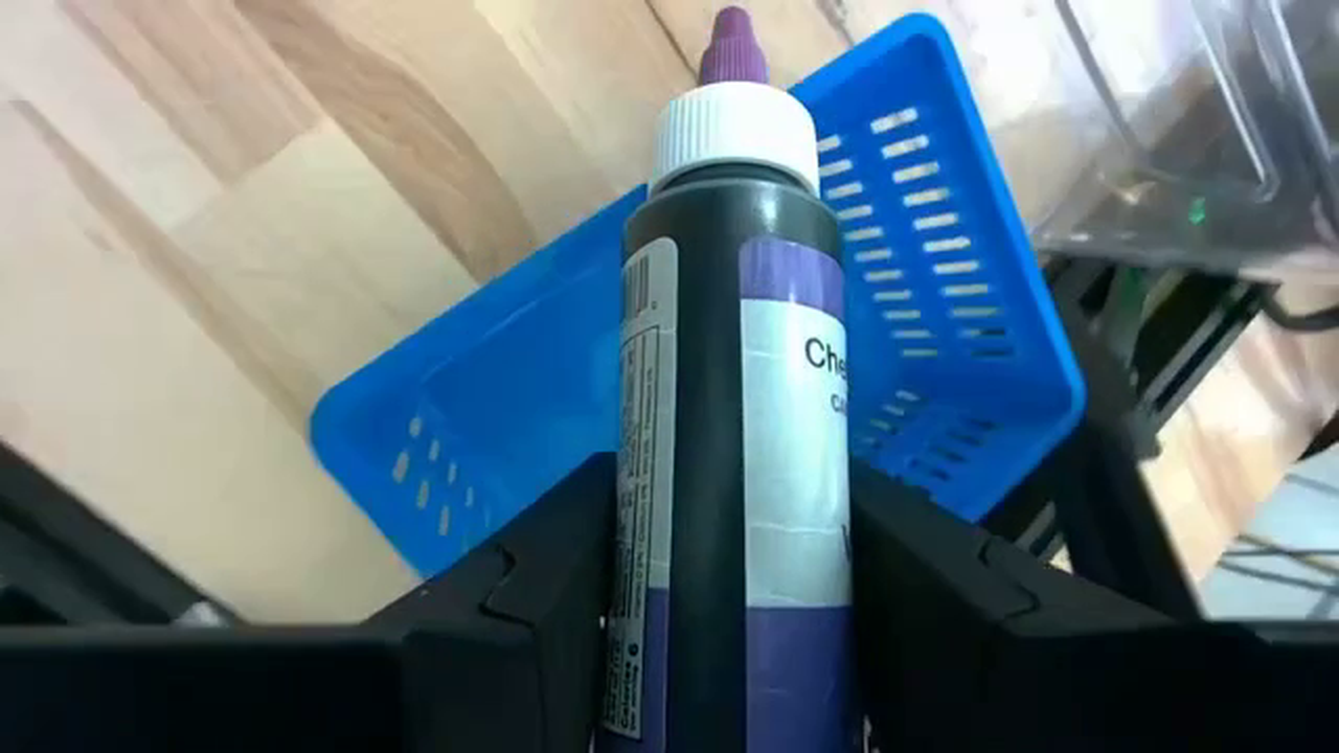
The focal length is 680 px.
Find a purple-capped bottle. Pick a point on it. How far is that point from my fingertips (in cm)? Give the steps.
Where the fingertips would meet: at (731, 490), depth ≈ 10.9 cm
Purple-capped bottle: at (733, 419), depth ≈ 8.0 cm
Ahead = object depth - fingertip depth = 8.0 - 10.9 = -2.9 cm
Right of the fingertips ≈ -0.3 cm
Down from the fingertips ≈ -1.3 cm
Total distance = √(ahead² + right² + down²) = √((-2.9)² + (-0.3)² + (-1.3)²) = 3.2 cm
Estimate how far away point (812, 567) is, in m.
0.08
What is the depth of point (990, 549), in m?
0.07
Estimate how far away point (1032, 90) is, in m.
0.23
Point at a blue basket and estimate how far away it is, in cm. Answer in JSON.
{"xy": [921, 335], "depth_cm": 18.8}
